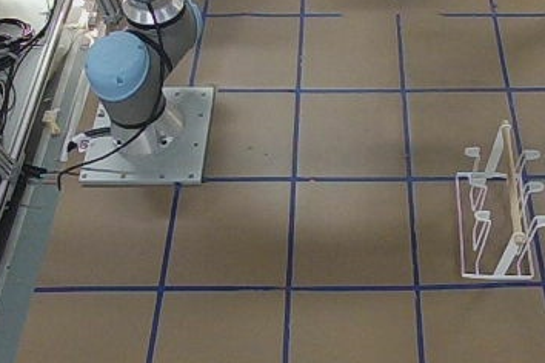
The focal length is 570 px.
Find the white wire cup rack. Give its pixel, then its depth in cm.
(498, 226), 111.8 cm
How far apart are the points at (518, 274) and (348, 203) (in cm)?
35.5
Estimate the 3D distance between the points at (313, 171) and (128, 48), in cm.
42.1
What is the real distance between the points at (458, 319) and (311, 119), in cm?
53.9
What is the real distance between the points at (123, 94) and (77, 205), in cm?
27.0
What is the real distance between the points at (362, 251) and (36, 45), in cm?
189.8
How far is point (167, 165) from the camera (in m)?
1.185
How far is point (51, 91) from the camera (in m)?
2.258
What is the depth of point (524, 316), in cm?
103.2
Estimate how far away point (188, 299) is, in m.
1.054
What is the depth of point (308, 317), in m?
1.034
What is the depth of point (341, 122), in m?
1.257
